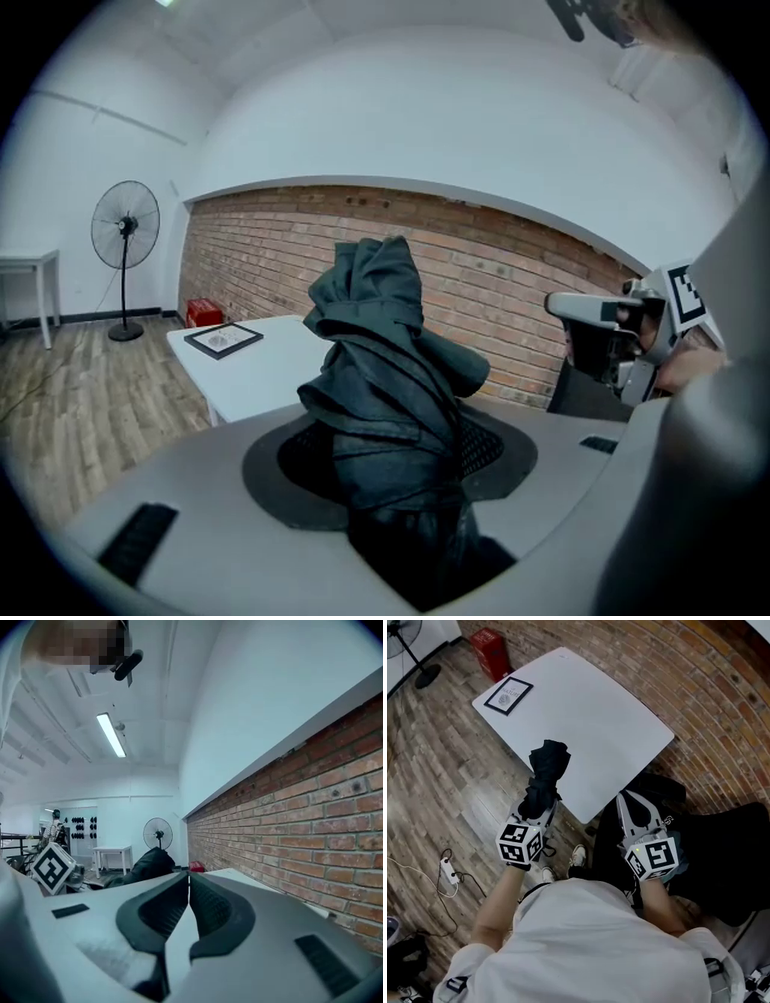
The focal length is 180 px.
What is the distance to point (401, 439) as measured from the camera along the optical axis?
7.0 centimetres

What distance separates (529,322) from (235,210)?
1.925 m

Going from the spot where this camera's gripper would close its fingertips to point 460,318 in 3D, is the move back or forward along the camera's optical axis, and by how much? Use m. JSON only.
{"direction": "forward", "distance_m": 0.567}

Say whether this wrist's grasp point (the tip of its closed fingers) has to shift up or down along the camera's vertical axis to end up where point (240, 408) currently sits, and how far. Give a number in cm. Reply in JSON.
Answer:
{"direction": "down", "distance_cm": 13.0}

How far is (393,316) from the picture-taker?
97mm

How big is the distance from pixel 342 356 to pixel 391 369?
0.026 metres

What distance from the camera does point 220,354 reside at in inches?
13.91

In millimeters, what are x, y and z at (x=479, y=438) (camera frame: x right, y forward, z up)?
(43, 68, -62)

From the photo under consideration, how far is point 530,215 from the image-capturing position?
512 mm

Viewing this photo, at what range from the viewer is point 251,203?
3.215 ft

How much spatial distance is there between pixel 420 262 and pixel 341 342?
26.37 inches

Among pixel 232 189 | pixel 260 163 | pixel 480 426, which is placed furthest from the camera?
pixel 232 189

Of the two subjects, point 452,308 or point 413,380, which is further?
point 452,308

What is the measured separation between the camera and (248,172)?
80.9cm

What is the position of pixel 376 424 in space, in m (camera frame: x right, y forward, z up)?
(-0.005, 0.072, -0.052)

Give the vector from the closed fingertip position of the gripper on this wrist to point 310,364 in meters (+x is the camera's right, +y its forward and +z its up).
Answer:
(-0.223, 0.372, -0.110)

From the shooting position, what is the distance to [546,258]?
0.569 metres

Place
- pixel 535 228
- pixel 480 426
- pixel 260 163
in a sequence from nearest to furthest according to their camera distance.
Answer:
pixel 480 426, pixel 535 228, pixel 260 163

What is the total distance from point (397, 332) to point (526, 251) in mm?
770

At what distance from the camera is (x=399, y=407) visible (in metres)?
0.077

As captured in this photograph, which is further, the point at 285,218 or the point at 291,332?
the point at 285,218

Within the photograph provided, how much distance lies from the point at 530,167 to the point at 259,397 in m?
1.033

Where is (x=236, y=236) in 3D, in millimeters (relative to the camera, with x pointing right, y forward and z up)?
(-1068, 1029, 499)

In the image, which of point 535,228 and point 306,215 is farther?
point 306,215

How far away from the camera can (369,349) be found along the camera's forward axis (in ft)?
0.281

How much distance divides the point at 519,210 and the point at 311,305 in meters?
0.960

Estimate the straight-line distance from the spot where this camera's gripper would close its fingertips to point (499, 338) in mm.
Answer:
687
